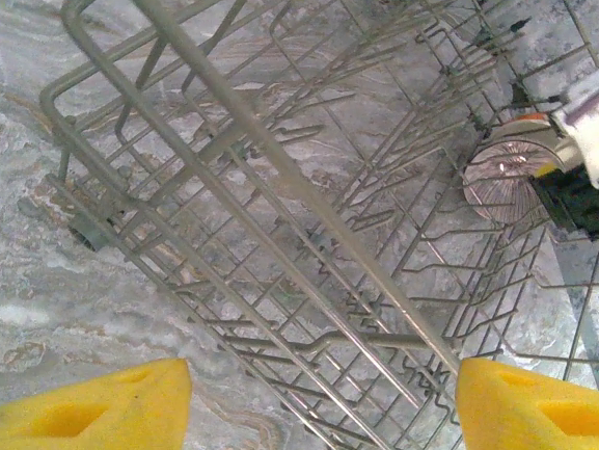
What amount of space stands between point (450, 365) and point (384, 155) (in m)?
0.360

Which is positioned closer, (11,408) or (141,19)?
(11,408)

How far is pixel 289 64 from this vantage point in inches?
16.47

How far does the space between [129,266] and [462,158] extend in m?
0.434

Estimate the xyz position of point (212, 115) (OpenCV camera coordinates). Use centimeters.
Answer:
(-7.7, -9.7, 36.5)

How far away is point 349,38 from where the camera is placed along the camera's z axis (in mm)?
473

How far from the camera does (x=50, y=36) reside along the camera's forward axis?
1.012 ft

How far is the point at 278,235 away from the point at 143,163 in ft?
0.425

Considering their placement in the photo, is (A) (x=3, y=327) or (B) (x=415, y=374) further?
(B) (x=415, y=374)

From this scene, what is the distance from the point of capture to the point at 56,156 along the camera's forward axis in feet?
0.970

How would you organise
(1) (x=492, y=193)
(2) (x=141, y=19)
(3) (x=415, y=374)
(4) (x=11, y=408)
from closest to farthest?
(4) (x=11, y=408) → (2) (x=141, y=19) → (3) (x=415, y=374) → (1) (x=492, y=193)

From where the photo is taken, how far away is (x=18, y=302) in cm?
26.9

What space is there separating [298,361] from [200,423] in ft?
0.570

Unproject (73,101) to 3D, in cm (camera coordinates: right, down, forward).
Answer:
(-16.8, -9.2, 30.9)

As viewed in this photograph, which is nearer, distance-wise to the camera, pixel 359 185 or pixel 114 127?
pixel 114 127

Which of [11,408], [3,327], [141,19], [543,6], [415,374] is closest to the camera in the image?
[11,408]

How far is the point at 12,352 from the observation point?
0.262 meters

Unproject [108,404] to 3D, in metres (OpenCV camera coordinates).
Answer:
(-0.033, 0.031, 0.070)

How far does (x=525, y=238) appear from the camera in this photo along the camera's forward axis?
574 millimetres

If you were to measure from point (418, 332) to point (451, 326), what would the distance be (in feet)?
1.287

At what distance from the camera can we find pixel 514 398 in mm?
67

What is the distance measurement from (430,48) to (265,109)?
0.928 feet

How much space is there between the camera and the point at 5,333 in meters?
0.262
